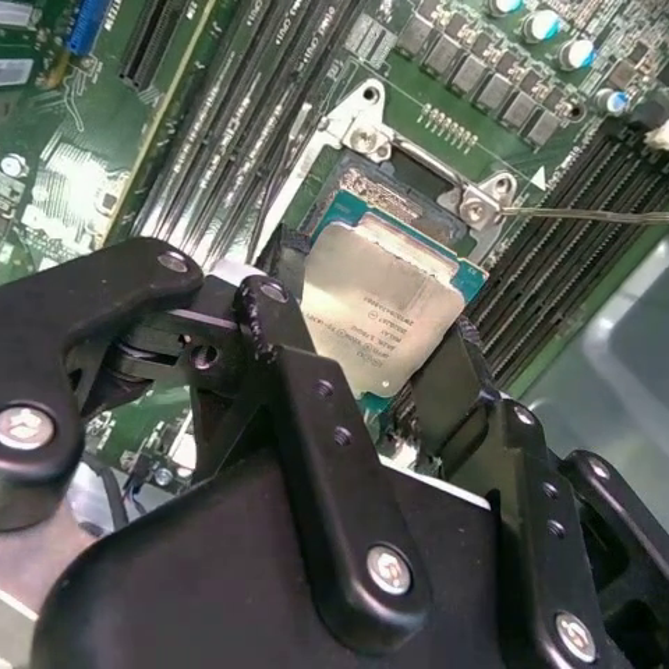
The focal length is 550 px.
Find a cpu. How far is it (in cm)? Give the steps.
Pixel: (383, 300)
Edge pixels: (305, 258), (437, 343)
Apparent span = sqrt((437 - 305)**2 + (343 - 258)**2) = 157 px
True span ~ 4.3 cm
Distance = focal length * true span / apparent span = 550 * 4.3 / 157 = 15.1 cm
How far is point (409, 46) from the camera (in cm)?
17.3
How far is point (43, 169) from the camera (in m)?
0.193
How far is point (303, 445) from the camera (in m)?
0.076
